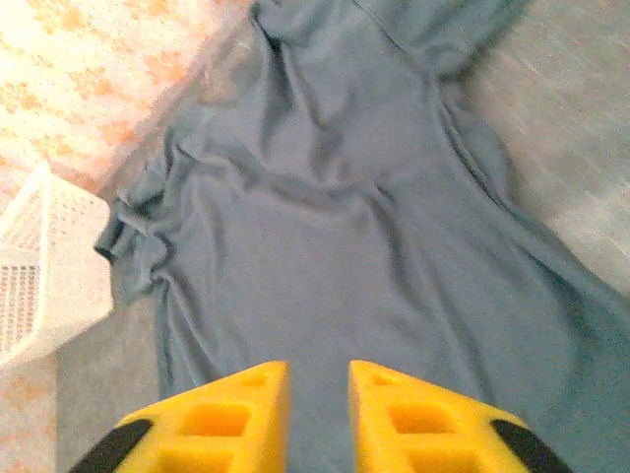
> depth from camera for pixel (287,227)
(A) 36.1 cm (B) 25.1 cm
A
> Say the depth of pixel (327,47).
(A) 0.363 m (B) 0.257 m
A
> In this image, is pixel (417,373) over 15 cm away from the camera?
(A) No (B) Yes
B
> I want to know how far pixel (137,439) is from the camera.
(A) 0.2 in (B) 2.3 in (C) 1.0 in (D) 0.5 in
B
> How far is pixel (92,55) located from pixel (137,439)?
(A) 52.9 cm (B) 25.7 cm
A
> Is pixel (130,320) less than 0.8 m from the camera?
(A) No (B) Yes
B
